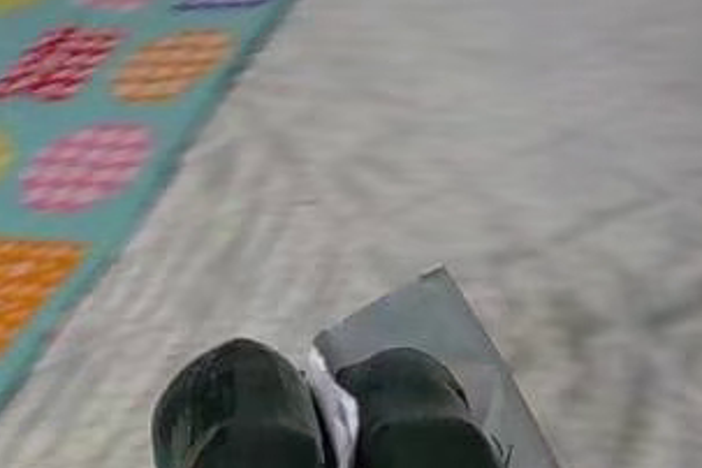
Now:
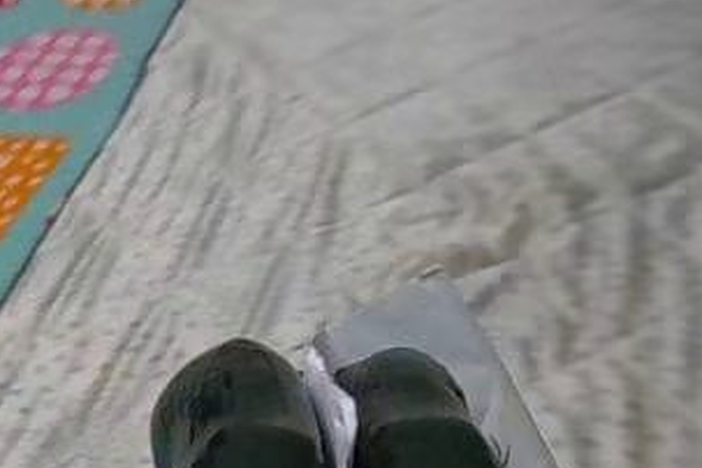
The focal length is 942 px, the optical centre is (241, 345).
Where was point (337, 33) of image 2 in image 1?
[367, 127]
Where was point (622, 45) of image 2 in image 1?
[672, 138]
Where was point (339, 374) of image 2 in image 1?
on the gripper
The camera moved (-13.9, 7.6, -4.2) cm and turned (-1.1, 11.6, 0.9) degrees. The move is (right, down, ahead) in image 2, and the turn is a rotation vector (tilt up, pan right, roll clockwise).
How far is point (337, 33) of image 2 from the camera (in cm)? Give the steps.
Same point in image 1: (367, 127)
Lens distortion: small
With the camera's turn undone = (367, 127) rotated by (1.1, -11.6, -0.9) degrees = (172, 109)
Shift in x = 172 - 337 = -165 px
Pixels from centre = 172 - 241 = -69 px
Depth = (focal length · move right - pixels from centre · move ahead) / shift = (942 · (-13.9) - (-69) · (-4.2)) / (-165) = (-13093.8 - 289.8) / (-165) = -13383.6 / (-165) = 81.1 cm
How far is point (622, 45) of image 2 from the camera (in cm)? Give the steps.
Same point in image 1: (672, 138)
Lens distortion: small
With the camera's turn undone = (672, 138) rotated by (1.1, -11.6, -0.9) degrees = (456, 128)
Shift in x = 456 - 622 = -166 px
Pixels from centre = 456 - 241 = 215 px
Depth = (focal length · move right - pixels from centre · move ahead) / shift = (942 · (-13.9) - 215 · (-4.2)) / (-166) = (-13093.8 - (-903)) / (-166) = -12190.8 / (-166) = 73.4 cm
